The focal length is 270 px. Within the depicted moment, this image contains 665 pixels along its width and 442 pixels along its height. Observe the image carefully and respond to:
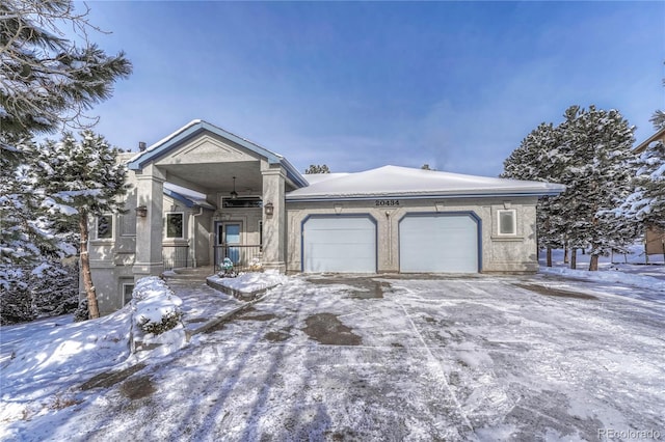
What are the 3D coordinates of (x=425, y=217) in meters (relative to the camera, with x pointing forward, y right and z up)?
(10.53, 3.56, 0.14)

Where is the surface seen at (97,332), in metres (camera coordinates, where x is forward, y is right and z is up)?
(5.04, -4.32, -2.05)

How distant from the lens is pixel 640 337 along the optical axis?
3.77m

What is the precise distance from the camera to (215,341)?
144 inches

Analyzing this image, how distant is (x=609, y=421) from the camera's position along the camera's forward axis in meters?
2.06

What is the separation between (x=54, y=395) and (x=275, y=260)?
6.40 meters

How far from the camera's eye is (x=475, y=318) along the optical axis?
465cm

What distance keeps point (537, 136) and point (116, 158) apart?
80.3ft

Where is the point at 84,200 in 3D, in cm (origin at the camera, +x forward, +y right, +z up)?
(858, -774, 63)

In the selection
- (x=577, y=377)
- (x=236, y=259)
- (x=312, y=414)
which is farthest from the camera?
(x=236, y=259)

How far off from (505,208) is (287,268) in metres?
8.52

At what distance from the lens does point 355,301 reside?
588 centimetres

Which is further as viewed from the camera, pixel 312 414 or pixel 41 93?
pixel 41 93

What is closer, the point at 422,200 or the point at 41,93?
the point at 41,93

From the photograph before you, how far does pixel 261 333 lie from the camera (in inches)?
156

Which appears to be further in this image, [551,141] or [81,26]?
[551,141]

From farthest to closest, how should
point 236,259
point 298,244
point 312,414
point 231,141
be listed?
point 236,259, point 298,244, point 231,141, point 312,414

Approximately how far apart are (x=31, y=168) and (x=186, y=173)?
14.4ft

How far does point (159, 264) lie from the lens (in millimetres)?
9594

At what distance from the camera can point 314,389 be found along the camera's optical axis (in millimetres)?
2516

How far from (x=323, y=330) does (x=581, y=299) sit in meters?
5.91

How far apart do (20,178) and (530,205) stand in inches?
708

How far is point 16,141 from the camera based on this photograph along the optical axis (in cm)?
611
